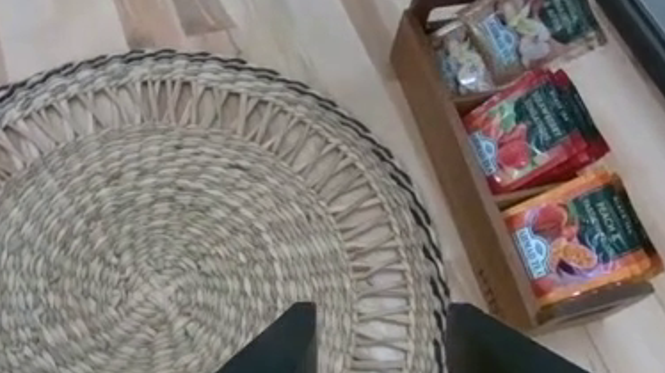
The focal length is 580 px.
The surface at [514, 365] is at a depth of 7.7 centimeters.
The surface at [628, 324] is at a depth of 38.2 centimeters.
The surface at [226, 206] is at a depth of 38.0 centimeters.
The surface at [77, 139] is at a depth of 39.1 centimeters.
